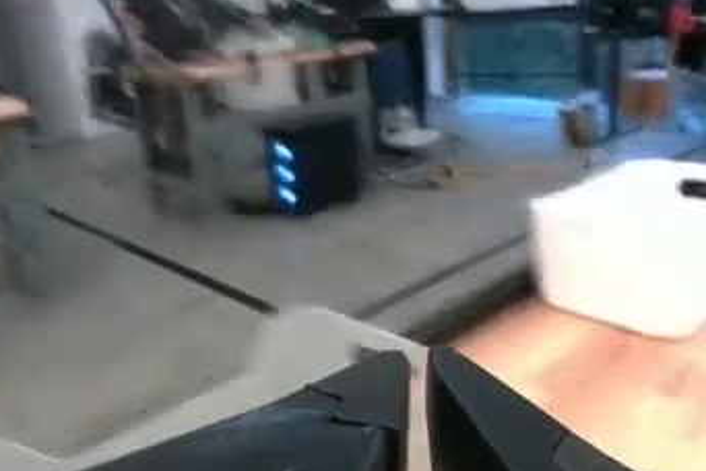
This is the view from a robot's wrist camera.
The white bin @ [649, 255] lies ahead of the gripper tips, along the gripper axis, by 13.4 inches.
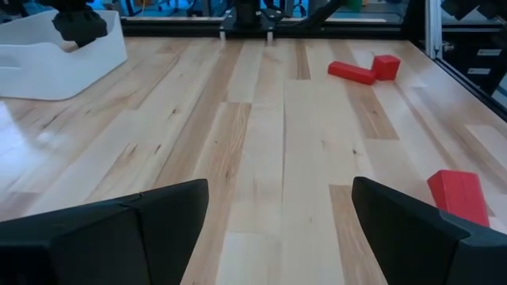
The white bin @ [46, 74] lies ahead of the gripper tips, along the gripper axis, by 10.2 inches.
